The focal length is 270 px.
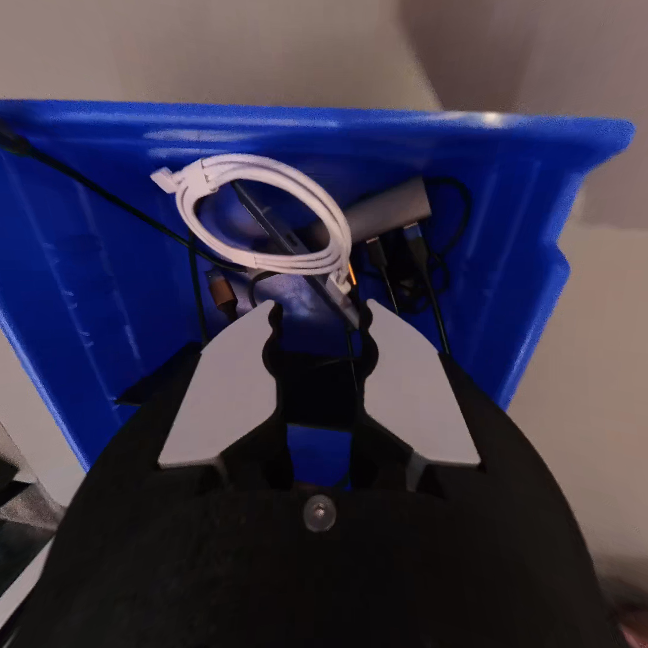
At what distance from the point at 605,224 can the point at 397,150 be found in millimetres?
157

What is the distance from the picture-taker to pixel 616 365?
0.20 metres

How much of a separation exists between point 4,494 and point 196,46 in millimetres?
1183

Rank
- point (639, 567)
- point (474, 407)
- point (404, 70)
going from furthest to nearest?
point (639, 567)
point (404, 70)
point (474, 407)

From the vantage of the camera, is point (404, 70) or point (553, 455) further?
point (553, 455)

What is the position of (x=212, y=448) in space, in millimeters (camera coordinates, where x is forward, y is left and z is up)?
(64, 26, -29)

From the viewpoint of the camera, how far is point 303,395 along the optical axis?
180mm

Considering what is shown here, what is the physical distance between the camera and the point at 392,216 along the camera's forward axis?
13.8 cm

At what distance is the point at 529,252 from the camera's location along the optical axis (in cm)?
9.3

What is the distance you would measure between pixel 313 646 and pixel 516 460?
0.05 m

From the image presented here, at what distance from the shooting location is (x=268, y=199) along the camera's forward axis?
17.1cm

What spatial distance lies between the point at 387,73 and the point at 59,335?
8.48 inches

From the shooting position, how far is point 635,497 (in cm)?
26.3

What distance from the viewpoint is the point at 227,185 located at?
0.575 ft

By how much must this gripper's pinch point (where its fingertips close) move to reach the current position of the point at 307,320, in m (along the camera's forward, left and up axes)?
(0.071, 0.012, -0.007)

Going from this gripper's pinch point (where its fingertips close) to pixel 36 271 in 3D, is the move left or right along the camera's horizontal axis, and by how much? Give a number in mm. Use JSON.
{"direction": "left", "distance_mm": 128}

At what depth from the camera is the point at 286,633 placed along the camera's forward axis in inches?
1.46

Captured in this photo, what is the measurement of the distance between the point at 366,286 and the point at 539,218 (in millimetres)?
112

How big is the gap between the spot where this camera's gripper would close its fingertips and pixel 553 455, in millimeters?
272

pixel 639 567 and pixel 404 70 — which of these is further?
pixel 639 567

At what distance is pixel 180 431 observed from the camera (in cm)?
6.7

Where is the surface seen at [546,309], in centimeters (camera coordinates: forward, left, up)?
(8.8, -7.2, 0.5)

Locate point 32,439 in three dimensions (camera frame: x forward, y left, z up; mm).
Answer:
(340, 364, -144)

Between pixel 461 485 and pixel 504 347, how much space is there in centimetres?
6.7

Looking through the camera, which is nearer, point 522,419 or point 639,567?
point 522,419

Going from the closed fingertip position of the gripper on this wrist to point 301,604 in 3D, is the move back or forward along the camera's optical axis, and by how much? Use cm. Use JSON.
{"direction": "back", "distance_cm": 10.4}

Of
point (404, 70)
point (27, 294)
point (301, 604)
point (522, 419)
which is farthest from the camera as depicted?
point (522, 419)
